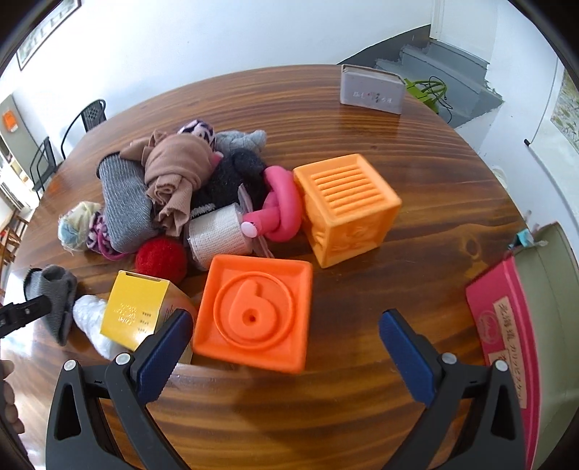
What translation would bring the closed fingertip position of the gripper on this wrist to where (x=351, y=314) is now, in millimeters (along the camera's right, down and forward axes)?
(44, 10, 13)

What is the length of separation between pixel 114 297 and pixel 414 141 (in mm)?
362

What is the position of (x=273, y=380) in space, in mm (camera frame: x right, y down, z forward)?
(-7, 85, 123)

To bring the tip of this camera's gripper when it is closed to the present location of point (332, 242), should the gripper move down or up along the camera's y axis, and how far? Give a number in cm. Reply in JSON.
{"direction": "up", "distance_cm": 3.9}

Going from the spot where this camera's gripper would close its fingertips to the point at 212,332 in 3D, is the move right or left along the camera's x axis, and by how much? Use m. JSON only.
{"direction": "left", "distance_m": 0.036}

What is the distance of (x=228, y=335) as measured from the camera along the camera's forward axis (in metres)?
0.09

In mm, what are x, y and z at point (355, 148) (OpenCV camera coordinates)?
(83, -117, 235)

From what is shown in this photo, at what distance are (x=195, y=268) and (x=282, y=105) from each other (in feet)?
0.96

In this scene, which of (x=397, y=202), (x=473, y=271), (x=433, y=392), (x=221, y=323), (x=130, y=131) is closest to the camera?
(x=433, y=392)

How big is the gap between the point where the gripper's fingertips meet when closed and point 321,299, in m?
0.03

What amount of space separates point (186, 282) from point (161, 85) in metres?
2.00

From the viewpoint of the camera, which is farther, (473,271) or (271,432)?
(473,271)

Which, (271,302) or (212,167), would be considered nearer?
(271,302)

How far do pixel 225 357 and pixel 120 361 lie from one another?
0.05 meters

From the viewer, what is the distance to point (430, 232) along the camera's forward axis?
16.9 centimetres

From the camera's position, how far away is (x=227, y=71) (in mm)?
1280

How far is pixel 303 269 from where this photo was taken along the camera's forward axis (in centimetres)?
10.7

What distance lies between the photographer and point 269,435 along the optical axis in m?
0.10

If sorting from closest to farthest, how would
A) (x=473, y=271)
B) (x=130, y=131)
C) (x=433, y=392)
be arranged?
(x=433, y=392), (x=473, y=271), (x=130, y=131)

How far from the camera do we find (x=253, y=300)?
0.10 m

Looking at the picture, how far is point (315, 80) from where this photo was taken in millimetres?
382

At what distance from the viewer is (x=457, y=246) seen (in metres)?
0.16

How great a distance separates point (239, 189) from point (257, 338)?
10.5cm

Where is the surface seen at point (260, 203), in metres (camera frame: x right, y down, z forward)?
(-0.018, -0.032, 0.163)

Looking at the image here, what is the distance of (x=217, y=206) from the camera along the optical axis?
6.36 inches

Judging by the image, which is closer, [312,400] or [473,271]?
[312,400]

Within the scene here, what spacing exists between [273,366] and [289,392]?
52 millimetres
